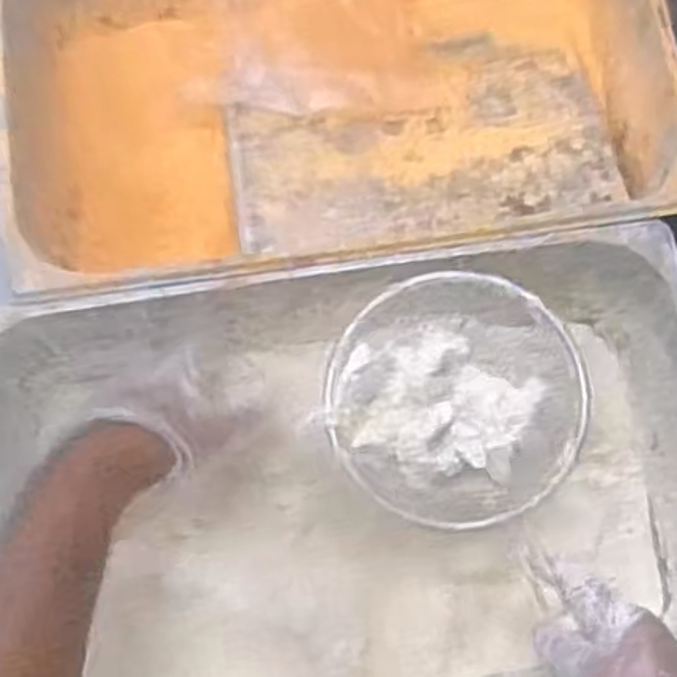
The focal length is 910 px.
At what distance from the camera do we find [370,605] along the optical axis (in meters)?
0.682

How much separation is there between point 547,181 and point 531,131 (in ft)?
0.182

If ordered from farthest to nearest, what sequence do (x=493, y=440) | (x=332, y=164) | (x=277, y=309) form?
(x=332, y=164), (x=277, y=309), (x=493, y=440)

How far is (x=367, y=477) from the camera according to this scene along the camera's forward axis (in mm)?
601

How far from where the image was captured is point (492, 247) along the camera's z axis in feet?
2.201

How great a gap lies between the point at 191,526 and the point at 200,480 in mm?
36

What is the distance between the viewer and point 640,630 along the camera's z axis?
501mm

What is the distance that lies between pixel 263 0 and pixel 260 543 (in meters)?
0.493

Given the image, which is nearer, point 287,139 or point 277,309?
point 277,309

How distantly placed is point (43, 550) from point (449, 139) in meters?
0.495

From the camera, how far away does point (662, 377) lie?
0.691m

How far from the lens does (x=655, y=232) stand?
66.7cm

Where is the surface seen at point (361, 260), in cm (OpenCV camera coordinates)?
(1.8, -5.5, 66.4)

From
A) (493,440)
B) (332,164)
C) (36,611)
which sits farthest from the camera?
(332,164)

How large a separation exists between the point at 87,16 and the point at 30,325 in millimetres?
345

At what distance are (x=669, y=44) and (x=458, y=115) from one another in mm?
186

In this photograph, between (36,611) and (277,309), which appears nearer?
(36,611)

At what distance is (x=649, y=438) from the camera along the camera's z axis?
0.728 meters

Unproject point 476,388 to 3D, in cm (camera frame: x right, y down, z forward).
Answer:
(9.5, 3.5, 61.5)

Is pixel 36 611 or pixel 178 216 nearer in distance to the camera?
pixel 36 611

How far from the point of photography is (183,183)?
842 mm

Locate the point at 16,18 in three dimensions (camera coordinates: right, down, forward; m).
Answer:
(-0.240, -0.238, 0.724)

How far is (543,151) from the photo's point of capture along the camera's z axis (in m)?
0.785
